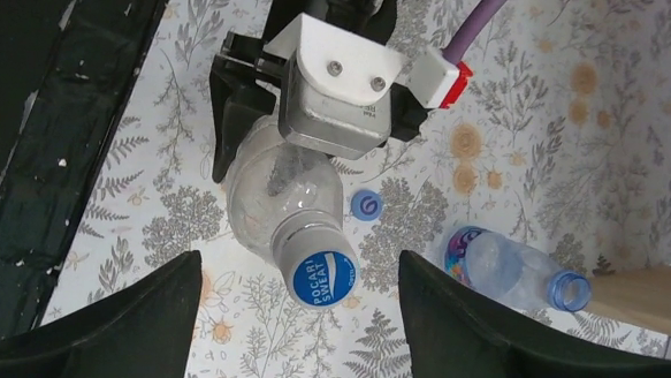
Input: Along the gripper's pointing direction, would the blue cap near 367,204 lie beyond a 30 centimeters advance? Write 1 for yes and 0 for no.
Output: 0
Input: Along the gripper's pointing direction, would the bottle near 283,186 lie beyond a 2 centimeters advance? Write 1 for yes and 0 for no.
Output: 1
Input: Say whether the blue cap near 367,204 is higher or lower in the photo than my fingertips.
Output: In the photo, the blue cap near 367,204 appears higher than the fingertips.
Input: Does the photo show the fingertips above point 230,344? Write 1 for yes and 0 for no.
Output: 1.
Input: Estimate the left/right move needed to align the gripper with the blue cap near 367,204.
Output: Maybe 6.5 centimeters right.
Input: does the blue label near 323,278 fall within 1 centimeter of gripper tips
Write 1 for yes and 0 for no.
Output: 0
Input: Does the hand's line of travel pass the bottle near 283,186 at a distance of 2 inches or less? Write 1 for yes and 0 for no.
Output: 1
